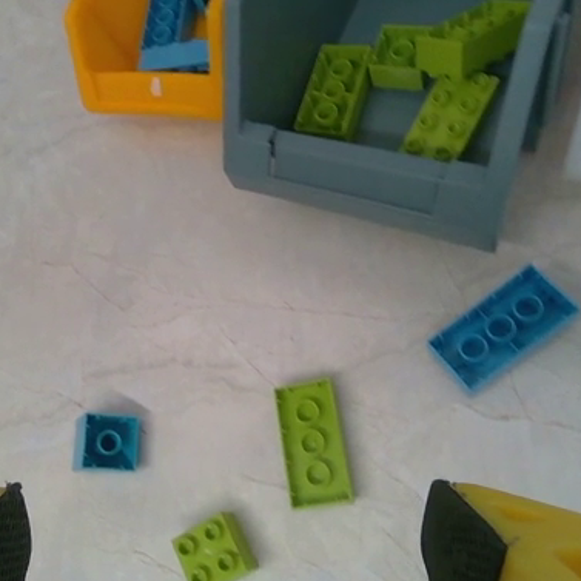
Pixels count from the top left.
<question>To make space for a caption beside the small lime brick at pixel column 213, row 552, away from the flat blue brick at pixel column 503, row 325, should the image be padded on the right or left edge?</question>
<answer>left</answer>
<question>In which direction, leftward or rightward from the camera, would a sideways sweep of the small blue brick at pixel column 108, row 441 bring it into contact with the flat blue brick at pixel column 503, row 325?</question>
<answer>rightward</answer>
<question>Is the small blue brick at pixel column 108, row 441 the wrong answer to 'which is more to the right in this image, the small blue brick at pixel column 108, row 441 or the small lime brick at pixel column 213, row 552?'</question>
<answer>yes</answer>
